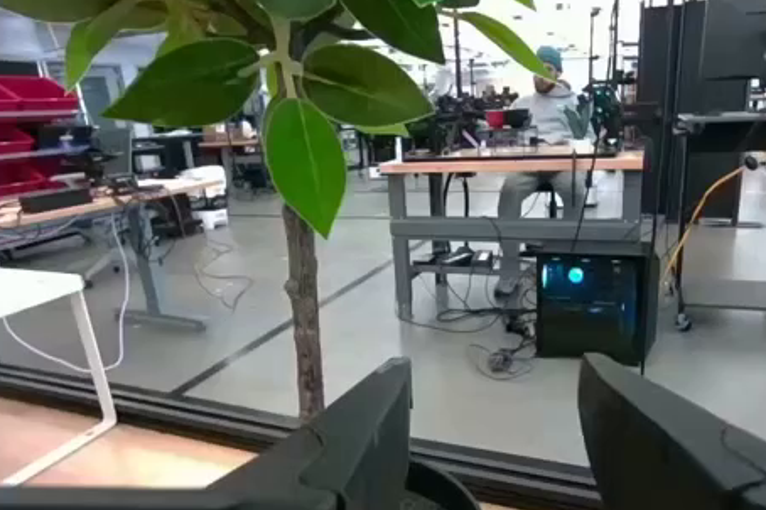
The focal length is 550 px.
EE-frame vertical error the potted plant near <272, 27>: Up: 2.7 inches
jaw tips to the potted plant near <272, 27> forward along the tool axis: 2.1 inches
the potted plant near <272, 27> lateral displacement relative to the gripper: Left: 2.1 inches
